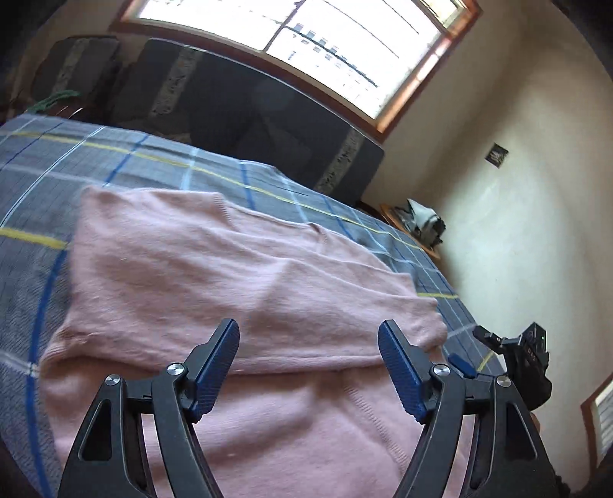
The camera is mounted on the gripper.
### Find the distance between pixel 484,400 and pixel 229,315. [millimeters] No need to be exact. Write numbers in words.
one hundred sixty-one millimetres

### What depth would a depth sensor at the camera report for pixel 432,390 (millimeters)? No need to be exact. Write numbers in words.
sixty-seven millimetres

### Order pixel 109,271 and pixel 299,163 by distance to the camera: which is closest?
pixel 109,271

### Report the point-to-point distance between pixel 432,390 and pixel 281,420. [millimeters] No need to be exact. Write numbers in words.
one hundred eight millimetres

### Find which of pixel 484,400 and pixel 229,315 lies farther from the camera.
pixel 229,315

### How far away does pixel 175,264 sit from the point where this was shot (millimeters)? No need to be exact. Write numbers in words.
one hundred sixty millimetres

### how far away is pixel 281,420 from the camera in this shot
[millimeters] No need to be exact. Write numbers in words.
one hundred thirty millimetres

